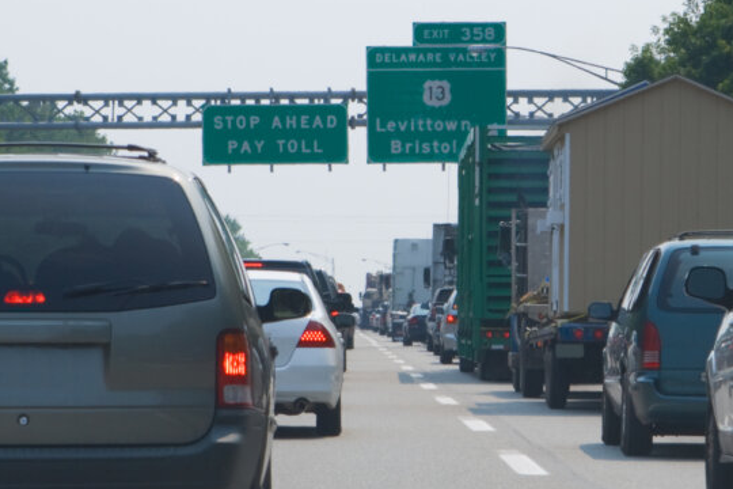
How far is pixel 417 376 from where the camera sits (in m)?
38.7

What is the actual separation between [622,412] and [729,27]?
4893 centimetres

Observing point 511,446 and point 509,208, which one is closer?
point 511,446

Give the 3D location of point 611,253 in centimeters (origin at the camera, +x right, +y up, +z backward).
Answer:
(286, -10, -2751)

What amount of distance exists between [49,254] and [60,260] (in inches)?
2.3

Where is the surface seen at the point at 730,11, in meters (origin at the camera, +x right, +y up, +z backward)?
(9.84, 6.30, -63.58)

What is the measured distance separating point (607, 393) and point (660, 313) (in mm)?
2325

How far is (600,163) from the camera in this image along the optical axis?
28.0 metres

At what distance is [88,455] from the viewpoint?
9.30 metres

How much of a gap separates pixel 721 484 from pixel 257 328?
441 centimetres

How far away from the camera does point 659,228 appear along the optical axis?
2788 cm

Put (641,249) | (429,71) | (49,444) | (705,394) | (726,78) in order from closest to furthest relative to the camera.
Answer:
1. (49,444)
2. (705,394)
3. (641,249)
4. (429,71)
5. (726,78)

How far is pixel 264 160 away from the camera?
59356 mm

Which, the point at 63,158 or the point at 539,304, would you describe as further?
the point at 539,304

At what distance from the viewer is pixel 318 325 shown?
20363mm

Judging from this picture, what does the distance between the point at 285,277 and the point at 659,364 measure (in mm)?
5220

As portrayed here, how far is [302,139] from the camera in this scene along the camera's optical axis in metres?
58.9

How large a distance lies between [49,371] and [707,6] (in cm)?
6518

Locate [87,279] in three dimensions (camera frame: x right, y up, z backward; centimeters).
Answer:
(-111, -14, -952)

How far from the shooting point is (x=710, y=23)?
6995cm

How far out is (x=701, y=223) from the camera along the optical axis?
28.2m

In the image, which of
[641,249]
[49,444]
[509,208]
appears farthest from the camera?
[509,208]

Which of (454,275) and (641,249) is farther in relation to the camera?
(454,275)
